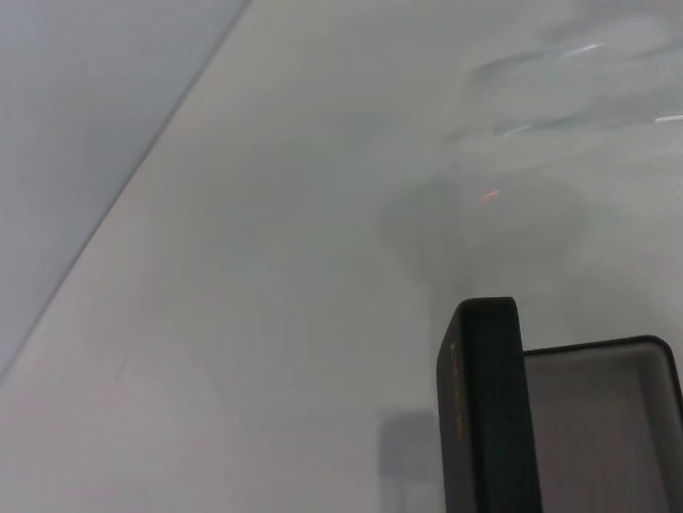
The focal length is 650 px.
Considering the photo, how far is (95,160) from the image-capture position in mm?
530

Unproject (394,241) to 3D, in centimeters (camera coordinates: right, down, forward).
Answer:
(4.1, -1.2, 44.3)

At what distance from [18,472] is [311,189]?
0.29 meters

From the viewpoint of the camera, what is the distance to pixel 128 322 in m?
0.49

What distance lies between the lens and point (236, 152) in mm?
517

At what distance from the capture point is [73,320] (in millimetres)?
503

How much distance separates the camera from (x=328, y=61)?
520mm

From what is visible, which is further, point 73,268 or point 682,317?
point 73,268

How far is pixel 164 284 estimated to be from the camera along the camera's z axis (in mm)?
492

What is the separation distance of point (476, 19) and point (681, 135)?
0.17 meters

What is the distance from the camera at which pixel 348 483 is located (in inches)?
15.39

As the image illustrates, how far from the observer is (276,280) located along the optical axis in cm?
46.3

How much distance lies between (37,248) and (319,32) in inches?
11.25

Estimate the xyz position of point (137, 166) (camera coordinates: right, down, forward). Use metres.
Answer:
(-0.166, -0.078, 0.548)

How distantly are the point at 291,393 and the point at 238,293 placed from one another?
8.7 cm

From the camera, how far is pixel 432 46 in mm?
491

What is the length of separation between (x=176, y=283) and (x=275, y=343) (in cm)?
9.9

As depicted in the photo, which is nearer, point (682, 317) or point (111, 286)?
point (682, 317)

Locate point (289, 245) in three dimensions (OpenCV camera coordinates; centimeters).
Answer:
(-3.3, -1.0, 47.0)

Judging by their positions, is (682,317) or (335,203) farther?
(335,203)

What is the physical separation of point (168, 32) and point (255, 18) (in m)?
0.08
